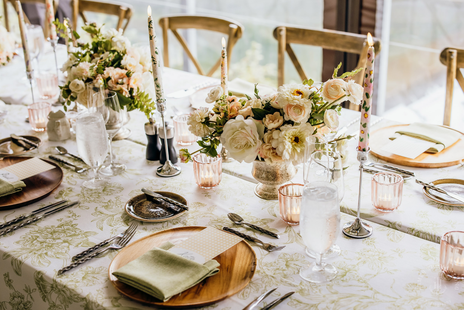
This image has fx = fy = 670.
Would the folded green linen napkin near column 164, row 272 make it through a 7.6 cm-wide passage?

no

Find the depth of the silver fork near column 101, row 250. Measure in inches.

around 51.4 in

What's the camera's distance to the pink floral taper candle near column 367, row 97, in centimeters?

around 125.5 cm

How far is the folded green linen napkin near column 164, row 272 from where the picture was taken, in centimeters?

around 119.3 cm

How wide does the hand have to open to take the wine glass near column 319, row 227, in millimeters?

around 68 mm

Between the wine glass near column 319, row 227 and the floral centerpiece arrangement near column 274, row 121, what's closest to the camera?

the wine glass

